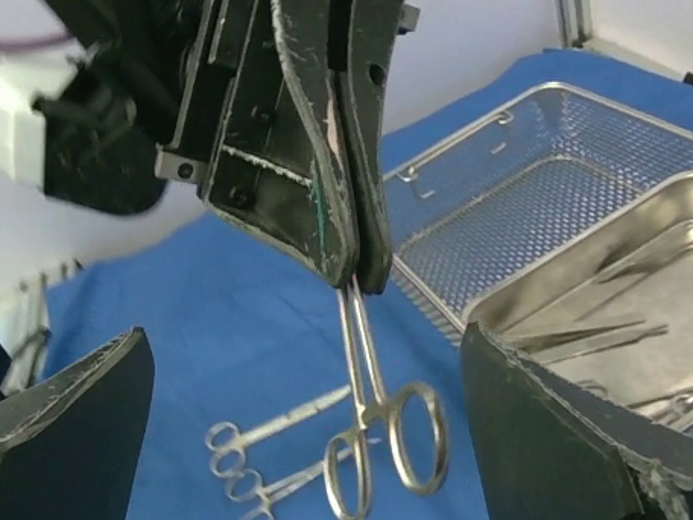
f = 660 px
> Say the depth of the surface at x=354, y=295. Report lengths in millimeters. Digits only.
193
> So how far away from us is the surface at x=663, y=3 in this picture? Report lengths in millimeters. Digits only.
728
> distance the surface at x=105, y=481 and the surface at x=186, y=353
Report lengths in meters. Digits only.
0.538
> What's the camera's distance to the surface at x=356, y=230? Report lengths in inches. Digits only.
7.6
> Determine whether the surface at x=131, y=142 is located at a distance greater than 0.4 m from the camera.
no
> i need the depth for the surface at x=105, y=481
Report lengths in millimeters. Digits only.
111
